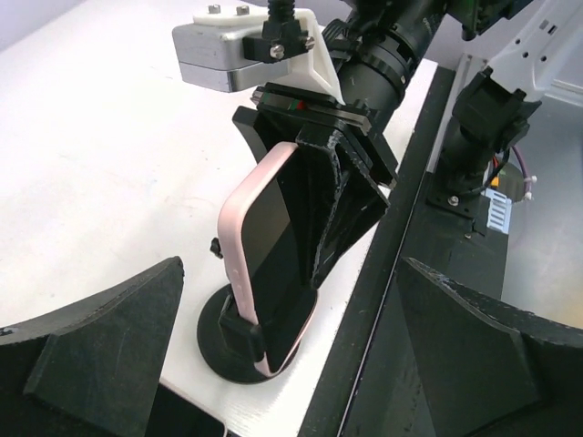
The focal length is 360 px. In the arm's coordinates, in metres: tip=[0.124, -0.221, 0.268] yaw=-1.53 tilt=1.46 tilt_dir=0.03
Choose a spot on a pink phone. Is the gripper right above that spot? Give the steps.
Pink phone: pixel (253, 218)
Going straight down, the gripper lands at: (278, 329)
Gap right in the picture ≈ -0.017 m
Gap up in the picture ≈ 0.025 m
Picture right, in the arm's axes = (cos(yaw), sin(yaw)) = (cos(-1.53), sin(-1.53)) = (0.041, -0.999)
Picture up, in the arm's axes = (-sin(yaw), cos(yaw)) = (0.999, 0.041)
Move = gap right × picture right + gap up × picture up = -0.017 × (0.041, -0.999) + 0.025 × (0.999, 0.041) = (0.024, 0.018) m
New position = tip + move = (0.124, -0.221) + (0.024, 0.018) = (0.148, -0.203) m
Length of the move = √(0.024² + 0.018²) = 0.030 m
Lined up (within 0.02 m)? 0.030 ≥ 0.02, so no
